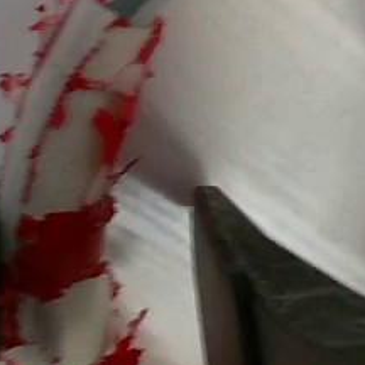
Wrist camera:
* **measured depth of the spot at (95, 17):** 112 millimeters
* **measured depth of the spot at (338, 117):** 149 millimeters
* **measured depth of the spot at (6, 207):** 125 millimeters
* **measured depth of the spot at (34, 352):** 136 millimeters
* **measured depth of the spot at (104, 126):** 120 millimeters
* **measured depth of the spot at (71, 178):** 122 millimeters
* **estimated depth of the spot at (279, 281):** 92 millimeters
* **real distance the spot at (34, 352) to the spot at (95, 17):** 69 millimeters
